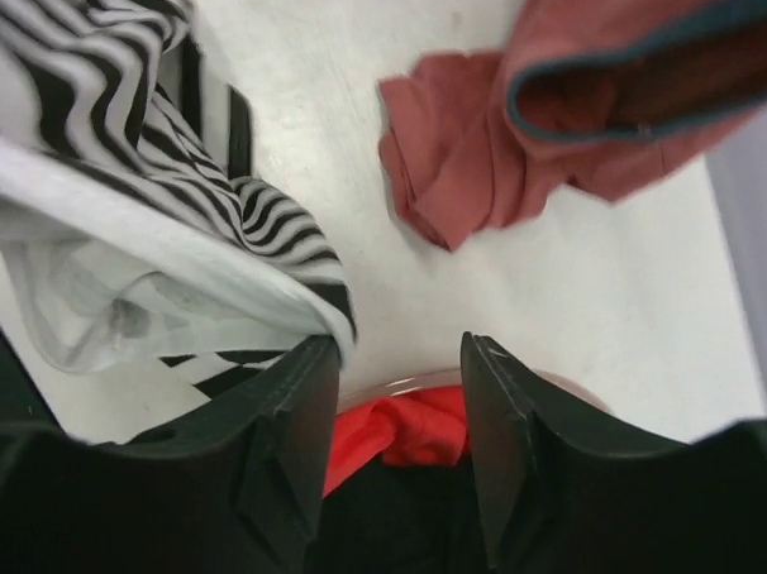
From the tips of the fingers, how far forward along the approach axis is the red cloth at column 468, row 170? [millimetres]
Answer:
243 mm
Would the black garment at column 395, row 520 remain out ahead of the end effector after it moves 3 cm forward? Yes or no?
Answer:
No
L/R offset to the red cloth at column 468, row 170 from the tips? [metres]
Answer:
Right 0.057 m
